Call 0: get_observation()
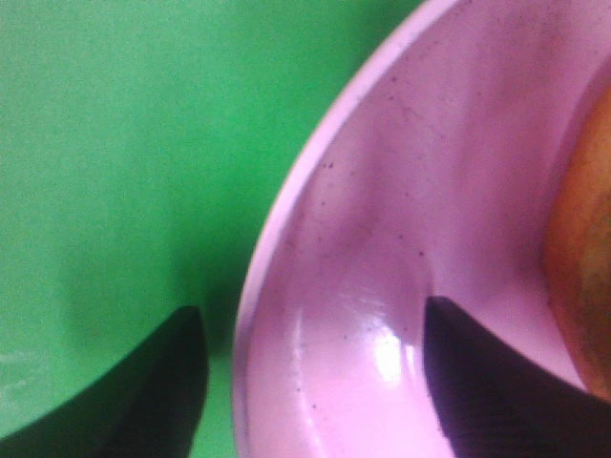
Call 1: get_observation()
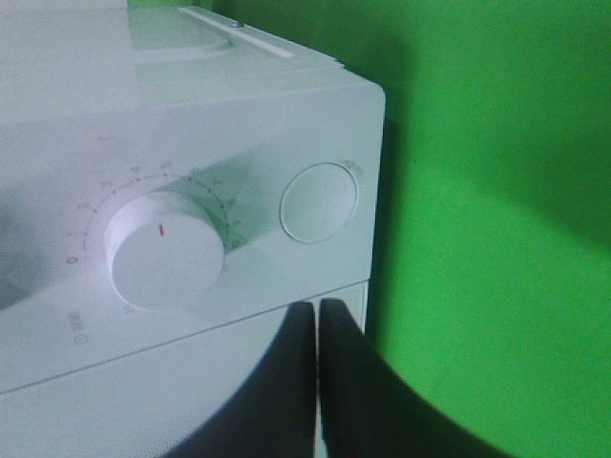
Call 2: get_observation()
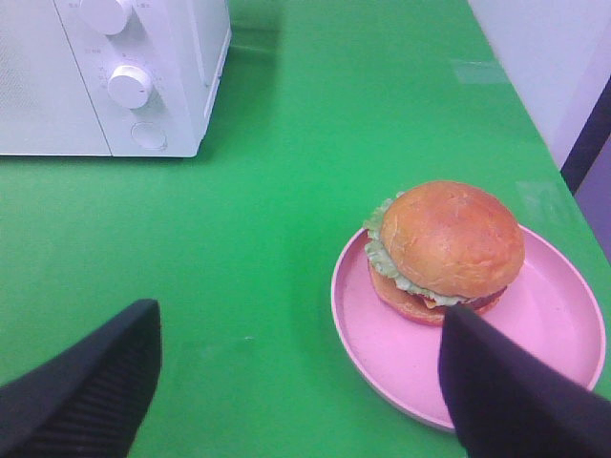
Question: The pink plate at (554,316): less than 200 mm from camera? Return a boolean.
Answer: false

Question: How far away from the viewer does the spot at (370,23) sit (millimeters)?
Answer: about 757 mm

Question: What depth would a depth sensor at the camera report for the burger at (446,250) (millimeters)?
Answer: about 338 mm

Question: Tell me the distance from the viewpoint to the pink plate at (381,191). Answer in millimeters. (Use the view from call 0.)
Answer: about 114 mm

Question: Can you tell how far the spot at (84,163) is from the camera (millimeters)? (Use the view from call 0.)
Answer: about 113 mm

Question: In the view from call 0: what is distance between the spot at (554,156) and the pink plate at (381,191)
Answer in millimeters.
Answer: about 43 mm

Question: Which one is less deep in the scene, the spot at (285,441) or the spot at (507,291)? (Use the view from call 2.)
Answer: the spot at (285,441)

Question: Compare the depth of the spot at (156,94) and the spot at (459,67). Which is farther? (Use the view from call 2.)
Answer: the spot at (459,67)

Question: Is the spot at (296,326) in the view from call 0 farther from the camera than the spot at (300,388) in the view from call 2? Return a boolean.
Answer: false

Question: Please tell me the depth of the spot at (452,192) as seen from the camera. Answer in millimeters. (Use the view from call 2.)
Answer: about 360 mm

